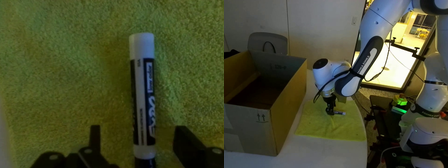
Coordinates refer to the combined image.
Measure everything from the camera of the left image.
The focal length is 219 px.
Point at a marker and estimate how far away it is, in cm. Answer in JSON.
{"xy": [143, 99], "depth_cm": 16.8}
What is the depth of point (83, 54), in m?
0.195
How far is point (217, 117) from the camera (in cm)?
16.9
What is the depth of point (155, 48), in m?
0.177
